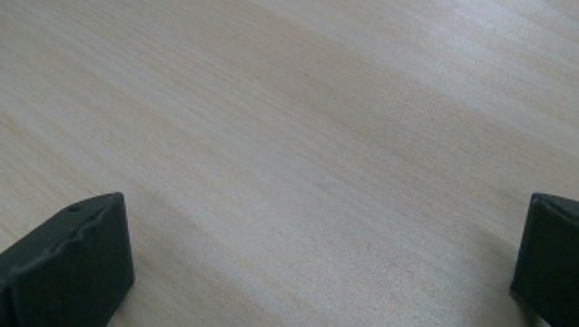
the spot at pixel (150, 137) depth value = 12 cm.
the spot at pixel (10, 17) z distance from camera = 14 cm.
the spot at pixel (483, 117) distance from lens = 12 cm.
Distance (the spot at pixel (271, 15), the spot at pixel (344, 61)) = 3 cm.
